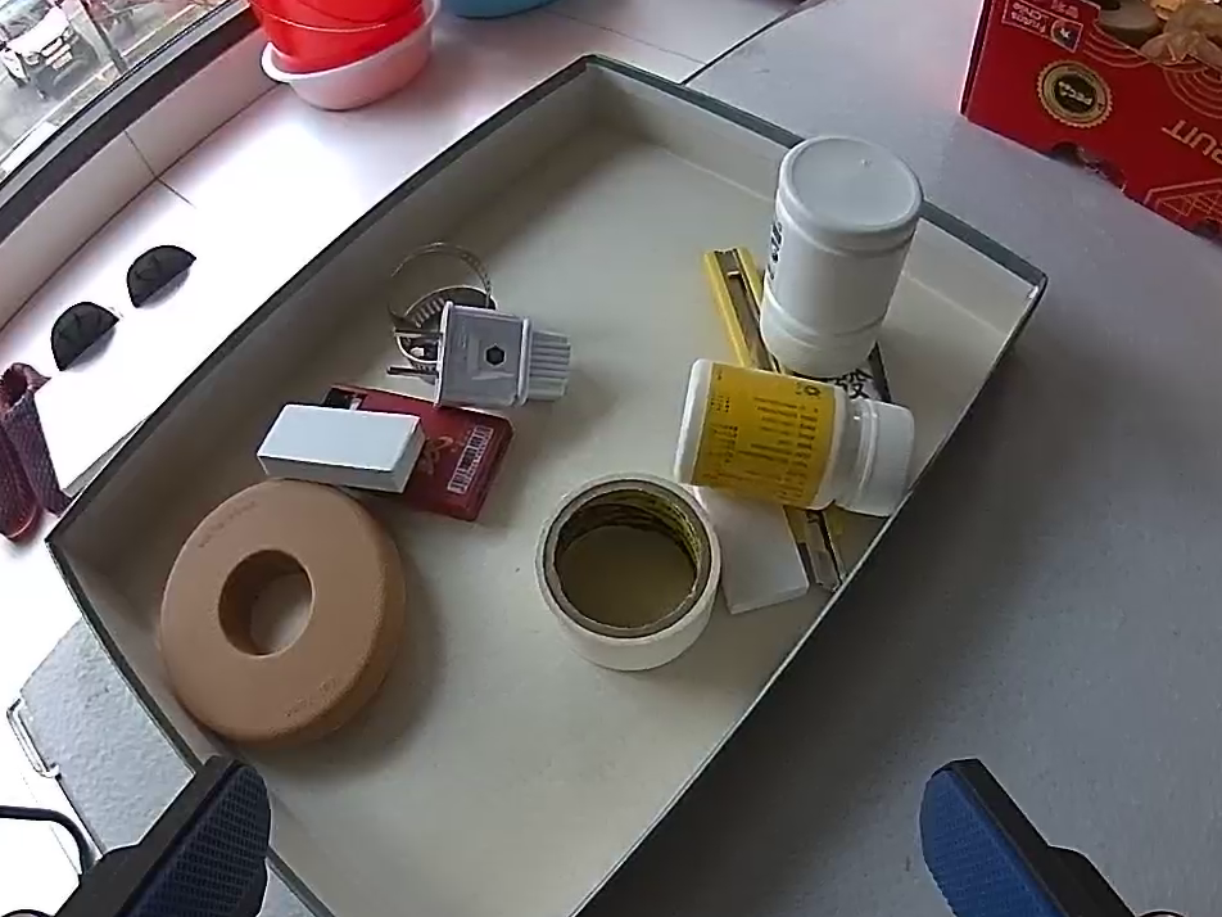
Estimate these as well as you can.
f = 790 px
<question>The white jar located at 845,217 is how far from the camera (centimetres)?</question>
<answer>17.7 cm</answer>
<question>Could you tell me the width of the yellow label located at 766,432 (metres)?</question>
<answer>0.033 m</answer>
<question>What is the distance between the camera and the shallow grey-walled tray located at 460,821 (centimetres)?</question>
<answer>21.0 cm</answer>
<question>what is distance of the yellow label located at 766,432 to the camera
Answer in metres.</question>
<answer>0.196 m</answer>
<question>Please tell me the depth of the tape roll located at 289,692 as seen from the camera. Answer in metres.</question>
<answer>0.211 m</answer>
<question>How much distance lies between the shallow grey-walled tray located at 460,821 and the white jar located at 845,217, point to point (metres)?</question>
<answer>0.190 m</answer>
